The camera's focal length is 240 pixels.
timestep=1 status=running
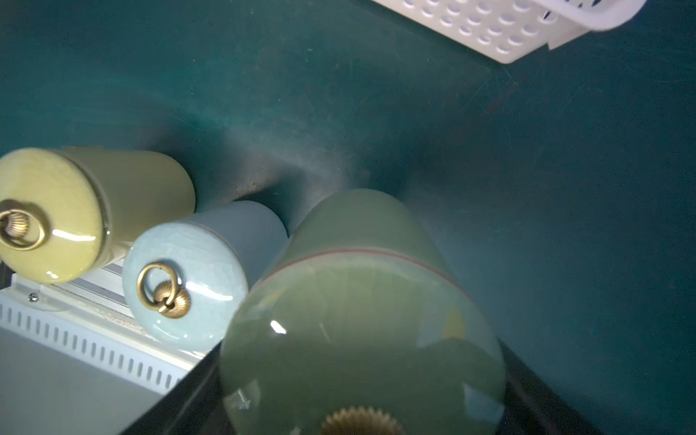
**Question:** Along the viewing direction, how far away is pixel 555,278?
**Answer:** Depth: 22 centimeters.

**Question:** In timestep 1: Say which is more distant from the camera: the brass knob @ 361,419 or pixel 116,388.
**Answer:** I think pixel 116,388.

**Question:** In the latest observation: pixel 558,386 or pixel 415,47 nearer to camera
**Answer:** The closer one is pixel 415,47.

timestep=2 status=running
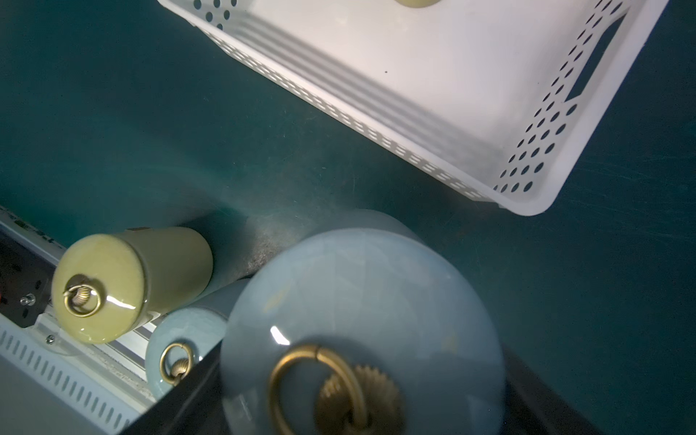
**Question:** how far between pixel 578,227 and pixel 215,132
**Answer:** Straight line: 39 centimeters.

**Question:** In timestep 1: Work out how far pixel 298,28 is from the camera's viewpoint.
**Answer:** 20 centimeters, roughly.

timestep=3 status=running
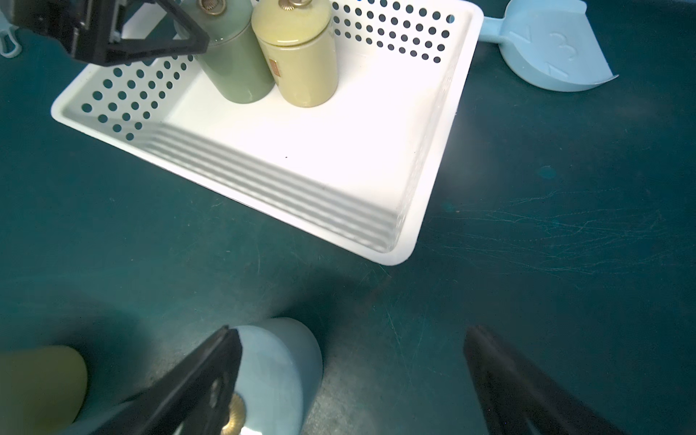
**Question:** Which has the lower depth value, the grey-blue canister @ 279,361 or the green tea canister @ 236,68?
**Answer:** The nearer one is the grey-blue canister.

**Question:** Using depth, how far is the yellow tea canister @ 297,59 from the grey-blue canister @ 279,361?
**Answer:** It comes to 25 centimeters.

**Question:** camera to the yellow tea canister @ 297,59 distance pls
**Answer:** Roughly 24 centimeters.

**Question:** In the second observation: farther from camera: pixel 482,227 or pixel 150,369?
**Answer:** Pixel 482,227 lies farther out.

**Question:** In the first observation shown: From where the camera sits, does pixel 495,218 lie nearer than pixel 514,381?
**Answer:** No.

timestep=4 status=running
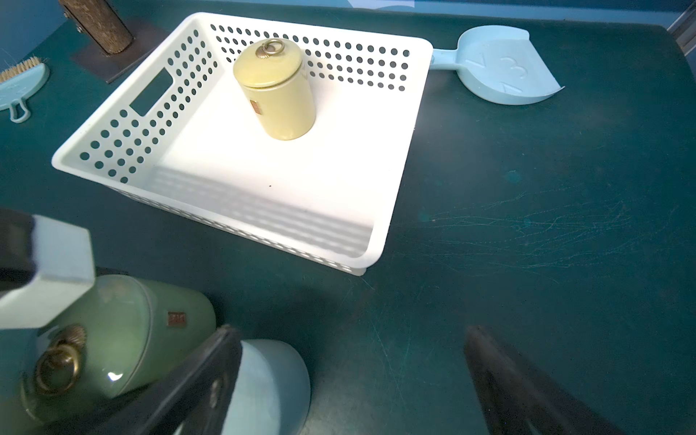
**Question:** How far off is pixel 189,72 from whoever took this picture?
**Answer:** Maybe 35 centimeters.

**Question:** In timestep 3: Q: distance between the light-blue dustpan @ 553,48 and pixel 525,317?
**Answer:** Straight line: 33 centimeters.

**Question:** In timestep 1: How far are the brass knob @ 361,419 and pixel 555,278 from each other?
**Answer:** Somewhere around 25 centimeters.

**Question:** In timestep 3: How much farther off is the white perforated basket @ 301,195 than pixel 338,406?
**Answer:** That's about 6 centimeters.

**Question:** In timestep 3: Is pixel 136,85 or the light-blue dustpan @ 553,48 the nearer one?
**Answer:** Pixel 136,85, it seems.

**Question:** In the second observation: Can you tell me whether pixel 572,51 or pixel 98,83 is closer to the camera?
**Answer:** That would be pixel 572,51.

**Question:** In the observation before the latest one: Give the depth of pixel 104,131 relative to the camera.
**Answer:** Maybe 25 centimeters.

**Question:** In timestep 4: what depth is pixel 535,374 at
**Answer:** It's about 7 centimeters away.

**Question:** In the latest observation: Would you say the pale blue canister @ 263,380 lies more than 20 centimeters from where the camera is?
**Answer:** No.

